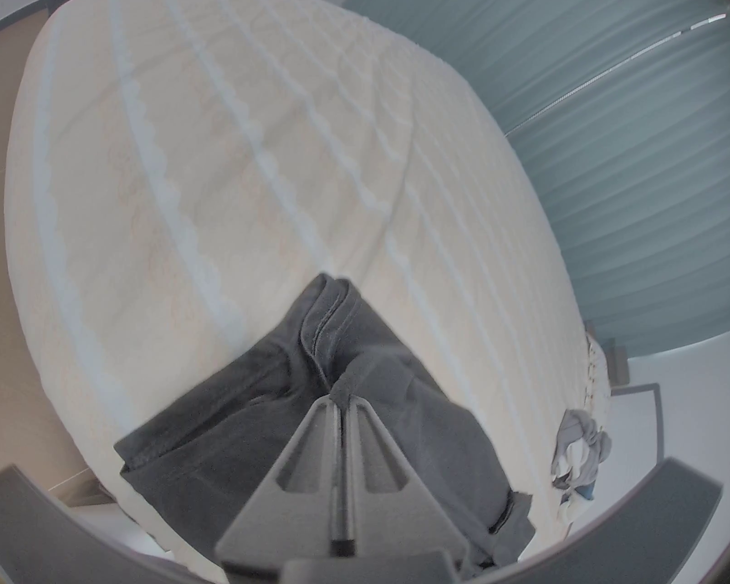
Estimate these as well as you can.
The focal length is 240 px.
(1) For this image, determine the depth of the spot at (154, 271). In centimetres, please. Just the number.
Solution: 10.0
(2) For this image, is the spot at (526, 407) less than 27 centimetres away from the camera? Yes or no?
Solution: no
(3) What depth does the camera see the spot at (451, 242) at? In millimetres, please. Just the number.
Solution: 284
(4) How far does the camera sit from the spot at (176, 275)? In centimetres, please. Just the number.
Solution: 10.8
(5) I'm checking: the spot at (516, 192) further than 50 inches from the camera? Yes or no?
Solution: no
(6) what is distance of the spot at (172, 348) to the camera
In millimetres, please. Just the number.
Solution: 101
